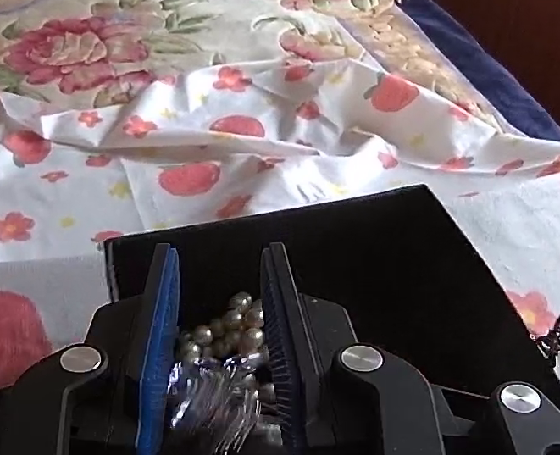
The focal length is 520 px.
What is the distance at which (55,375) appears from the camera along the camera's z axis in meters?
0.074

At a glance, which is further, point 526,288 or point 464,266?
point 526,288

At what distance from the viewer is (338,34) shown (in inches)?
39.66

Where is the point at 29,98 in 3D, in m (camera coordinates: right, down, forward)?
(-0.388, -0.190, 0.723)

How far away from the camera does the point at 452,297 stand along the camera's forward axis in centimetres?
19.4

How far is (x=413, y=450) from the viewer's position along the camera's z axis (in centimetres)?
6.4

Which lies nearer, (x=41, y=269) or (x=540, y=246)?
(x=41, y=269)

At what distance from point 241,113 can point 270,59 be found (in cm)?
18.1

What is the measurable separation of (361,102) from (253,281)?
23.76 inches

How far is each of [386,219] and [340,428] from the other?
5.41 inches

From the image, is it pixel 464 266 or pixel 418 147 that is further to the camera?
pixel 418 147

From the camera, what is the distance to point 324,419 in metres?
0.076

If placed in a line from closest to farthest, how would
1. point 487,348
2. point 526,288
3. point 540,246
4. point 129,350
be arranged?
point 129,350 < point 487,348 < point 526,288 < point 540,246

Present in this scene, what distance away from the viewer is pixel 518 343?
162mm

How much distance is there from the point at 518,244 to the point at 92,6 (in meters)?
0.995

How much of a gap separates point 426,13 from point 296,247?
3.568 ft

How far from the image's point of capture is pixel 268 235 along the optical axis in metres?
0.188

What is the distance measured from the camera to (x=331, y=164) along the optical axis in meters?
0.617

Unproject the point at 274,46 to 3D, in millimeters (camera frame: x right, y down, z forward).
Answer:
(-8, -338, 938)

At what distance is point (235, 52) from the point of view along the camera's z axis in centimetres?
90.7

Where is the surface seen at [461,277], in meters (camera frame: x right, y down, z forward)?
(0.068, 0.021, 0.189)

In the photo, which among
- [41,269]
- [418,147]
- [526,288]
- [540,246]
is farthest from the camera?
[418,147]
